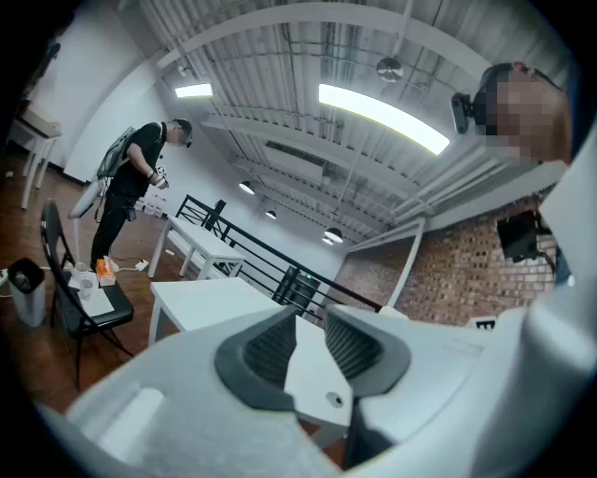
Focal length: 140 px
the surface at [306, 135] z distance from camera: 203 centimeters
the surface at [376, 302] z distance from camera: 223 centimeters
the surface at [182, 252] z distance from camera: 211 centimeters
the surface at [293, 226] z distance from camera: 528 centimeters
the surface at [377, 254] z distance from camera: 325 centimeters
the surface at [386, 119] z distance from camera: 82 centimeters
